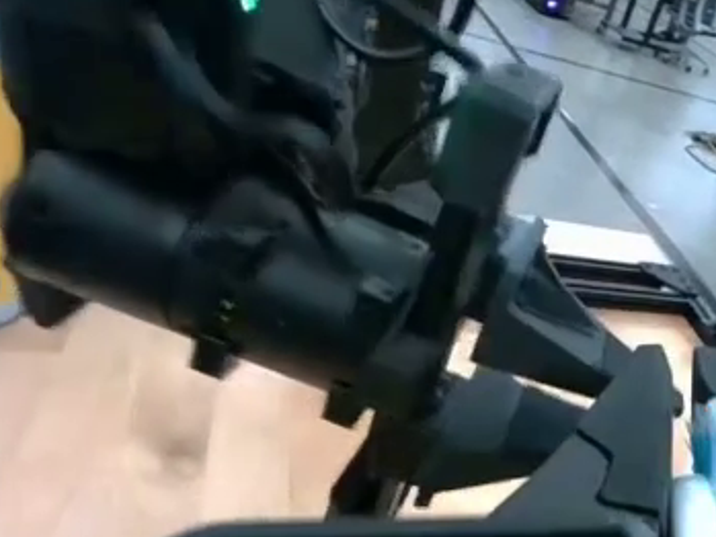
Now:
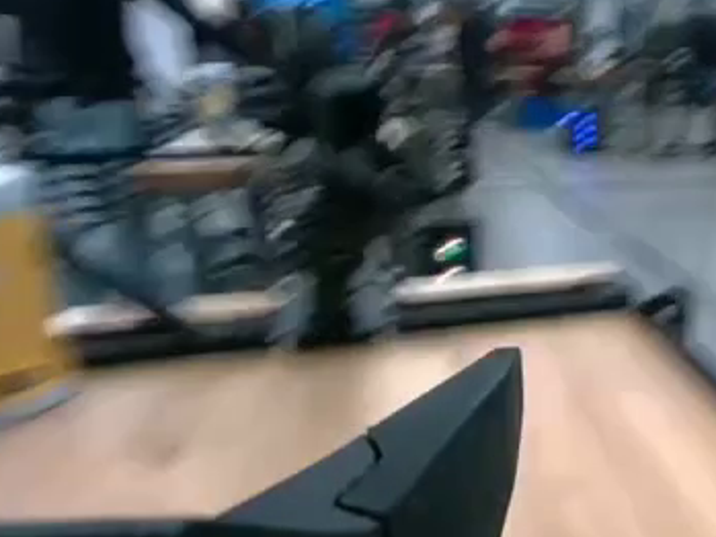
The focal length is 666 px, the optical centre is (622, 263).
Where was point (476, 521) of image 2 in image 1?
on the gripper
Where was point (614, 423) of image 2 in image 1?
hidden
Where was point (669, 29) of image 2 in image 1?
out of view
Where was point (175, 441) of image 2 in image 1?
[190, 432]
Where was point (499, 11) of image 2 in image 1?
out of view
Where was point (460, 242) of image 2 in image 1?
hidden
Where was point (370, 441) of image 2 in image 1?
on the gripper
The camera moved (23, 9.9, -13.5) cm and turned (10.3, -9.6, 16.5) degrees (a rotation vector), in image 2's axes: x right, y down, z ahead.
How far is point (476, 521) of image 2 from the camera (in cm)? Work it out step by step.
Same point in image 1: it moves with the camera, so can't triangulate
Depth by eye ≈ 8.2 cm
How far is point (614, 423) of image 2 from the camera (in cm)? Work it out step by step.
Same point in image 1: hidden, so can't triangulate
Depth by eye ≈ 62.5 cm
